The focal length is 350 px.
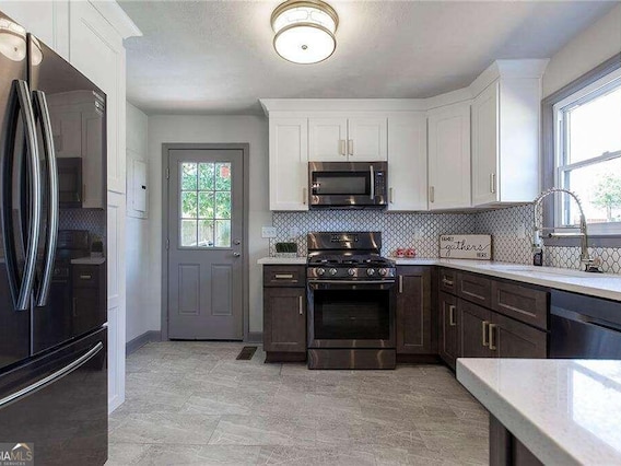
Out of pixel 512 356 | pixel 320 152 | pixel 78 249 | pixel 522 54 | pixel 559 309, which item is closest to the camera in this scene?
pixel 78 249

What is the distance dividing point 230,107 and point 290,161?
86cm

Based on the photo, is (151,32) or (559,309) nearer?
(559,309)

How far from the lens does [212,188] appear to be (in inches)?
150

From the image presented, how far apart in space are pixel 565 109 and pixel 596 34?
1.62ft

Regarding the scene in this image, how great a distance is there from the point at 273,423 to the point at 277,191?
198 cm

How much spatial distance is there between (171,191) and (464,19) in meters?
3.06

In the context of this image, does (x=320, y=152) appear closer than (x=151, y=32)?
No

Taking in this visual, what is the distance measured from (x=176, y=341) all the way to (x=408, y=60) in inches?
135

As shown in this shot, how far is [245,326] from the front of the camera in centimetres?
374

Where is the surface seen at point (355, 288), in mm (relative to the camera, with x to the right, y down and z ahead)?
(380, 462, 2953)

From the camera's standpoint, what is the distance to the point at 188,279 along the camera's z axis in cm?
380

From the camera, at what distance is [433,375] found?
2.82m

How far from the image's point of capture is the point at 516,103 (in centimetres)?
264

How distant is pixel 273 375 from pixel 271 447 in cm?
99

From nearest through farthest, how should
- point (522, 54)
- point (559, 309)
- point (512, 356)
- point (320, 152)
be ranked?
point (559, 309) < point (512, 356) < point (522, 54) < point (320, 152)

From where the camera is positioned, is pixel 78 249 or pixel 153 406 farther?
pixel 153 406

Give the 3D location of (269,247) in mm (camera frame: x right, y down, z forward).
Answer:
(-432, 157, 3748)

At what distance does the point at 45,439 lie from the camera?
3.64 feet

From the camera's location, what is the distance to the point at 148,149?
3.80 m

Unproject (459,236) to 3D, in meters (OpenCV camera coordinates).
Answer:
(1.45, 0.04, 3.42)

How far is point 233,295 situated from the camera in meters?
3.77

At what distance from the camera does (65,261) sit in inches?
47.6
